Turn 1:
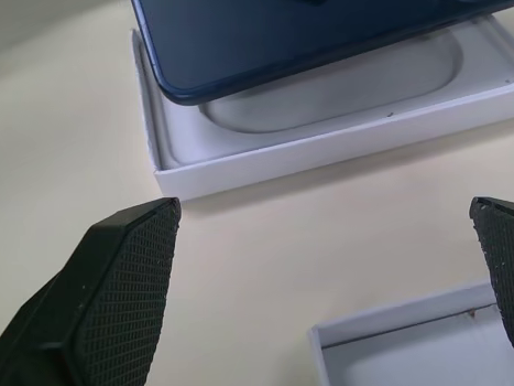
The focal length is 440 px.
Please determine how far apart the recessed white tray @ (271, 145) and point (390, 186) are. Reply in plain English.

It's about 51 mm.

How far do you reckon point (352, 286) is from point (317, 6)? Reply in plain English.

Roughly 107 mm in a straight line.

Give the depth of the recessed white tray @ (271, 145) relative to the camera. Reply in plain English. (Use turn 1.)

Close to 174 mm.

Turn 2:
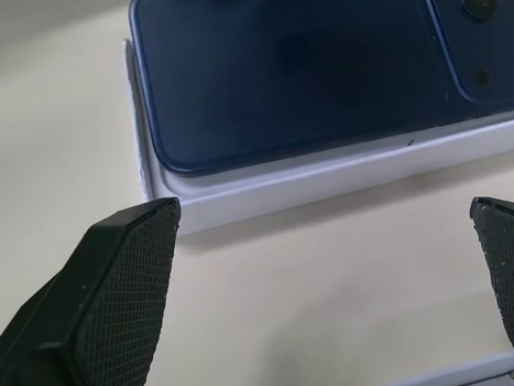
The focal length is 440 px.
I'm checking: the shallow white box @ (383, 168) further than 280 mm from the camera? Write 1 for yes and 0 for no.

0

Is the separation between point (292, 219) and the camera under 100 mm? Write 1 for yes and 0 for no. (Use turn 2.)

0

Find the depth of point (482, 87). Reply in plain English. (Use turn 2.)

Roughly 166 mm.

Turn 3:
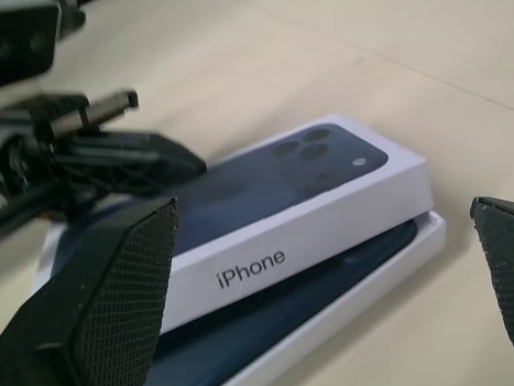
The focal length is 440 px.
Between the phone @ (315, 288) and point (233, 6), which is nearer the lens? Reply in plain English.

That's the phone @ (315, 288).

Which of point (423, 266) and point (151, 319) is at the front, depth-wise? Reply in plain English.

That's point (151, 319).

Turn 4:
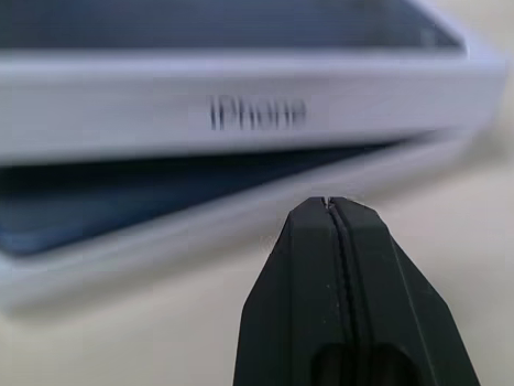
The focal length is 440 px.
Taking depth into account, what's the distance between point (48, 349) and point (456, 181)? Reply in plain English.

It comes to 144 mm.

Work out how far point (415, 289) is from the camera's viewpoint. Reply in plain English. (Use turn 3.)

Its depth is about 182 mm.

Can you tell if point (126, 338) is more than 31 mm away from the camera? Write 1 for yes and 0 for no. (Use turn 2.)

1

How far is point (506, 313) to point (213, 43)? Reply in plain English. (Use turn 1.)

About 137 mm apart.

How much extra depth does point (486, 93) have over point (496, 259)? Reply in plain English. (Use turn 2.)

Just about 77 mm.

